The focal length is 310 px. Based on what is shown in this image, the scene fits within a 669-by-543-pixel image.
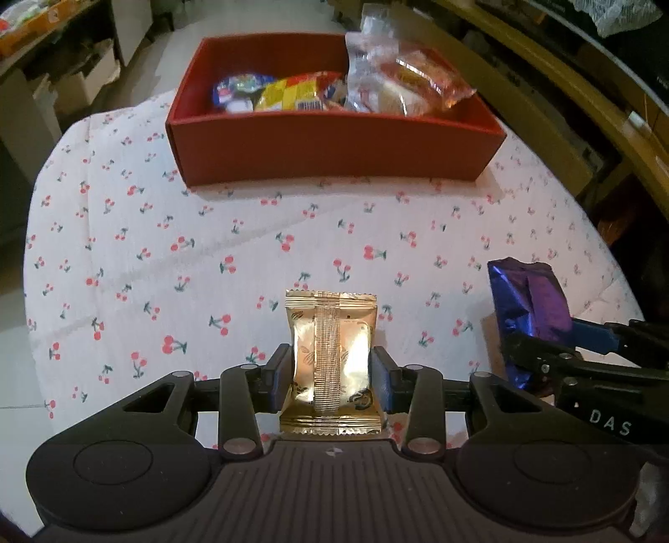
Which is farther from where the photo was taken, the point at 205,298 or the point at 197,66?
the point at 197,66

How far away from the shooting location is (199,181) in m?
0.24

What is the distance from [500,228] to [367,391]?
0.716ft

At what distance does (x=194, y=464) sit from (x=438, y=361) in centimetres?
18.6

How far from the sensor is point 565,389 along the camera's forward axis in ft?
0.32

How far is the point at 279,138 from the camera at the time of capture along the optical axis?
213mm

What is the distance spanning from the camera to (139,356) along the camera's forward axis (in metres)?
0.17

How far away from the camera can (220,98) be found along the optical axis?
0.26 meters

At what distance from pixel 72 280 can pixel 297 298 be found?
0.619ft

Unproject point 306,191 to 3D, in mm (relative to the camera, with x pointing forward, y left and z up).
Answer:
(251, 22, 76)

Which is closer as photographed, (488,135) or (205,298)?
(205,298)

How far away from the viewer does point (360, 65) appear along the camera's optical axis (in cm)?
30.0

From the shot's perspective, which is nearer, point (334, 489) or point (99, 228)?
point (334, 489)

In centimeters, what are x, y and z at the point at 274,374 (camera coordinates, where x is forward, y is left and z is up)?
(10.8, 2.1, -3.3)

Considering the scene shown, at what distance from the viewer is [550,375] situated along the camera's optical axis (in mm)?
122

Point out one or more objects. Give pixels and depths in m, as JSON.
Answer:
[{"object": "yellow bag", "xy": [289, 96], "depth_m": 0.223}, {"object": "blue pack", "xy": [528, 304], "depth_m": 0.163}, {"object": "red box", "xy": [335, 150], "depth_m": 0.235}, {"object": "bench", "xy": [125, 250], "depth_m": 0.205}, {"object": "small blue bag", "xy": [233, 88], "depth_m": 0.266}, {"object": "gold pack", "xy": [330, 363], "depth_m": 0.152}]

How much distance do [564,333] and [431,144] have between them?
0.601 ft

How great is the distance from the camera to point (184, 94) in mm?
202
